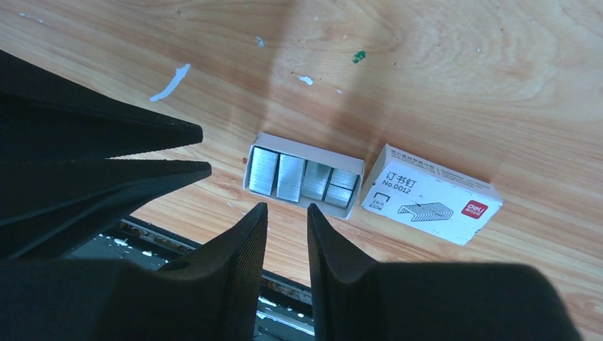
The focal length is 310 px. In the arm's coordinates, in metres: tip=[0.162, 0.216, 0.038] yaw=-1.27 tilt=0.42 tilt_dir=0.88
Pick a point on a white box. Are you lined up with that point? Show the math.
White box: pixel (434, 199)
Where the gripper would land: (293, 194)
Gap right in the image ≈ 0.066 m
Gap up in the image ≈ 0.012 m
Image right, in the arm's axes = (cos(yaw), sin(yaw)) = (cos(-1.27), sin(-1.27)) = (0.296, -0.955)
Image up, in the arm's axes = (-sin(yaw), cos(yaw)) = (0.955, 0.296)
Move = gap right × image right + gap up × image up = 0.066 × (0.296, -0.955) + 0.012 × (0.955, 0.296) = (0.031, -0.059) m
New position = tip + move = (0.162, 0.216) + (0.031, -0.059) = (0.193, 0.157) m
Length of the move = √(0.031² + (-0.059)²) = 0.067 m
Lined up (within 0.02 m)? 0.067 ≥ 0.02, so no
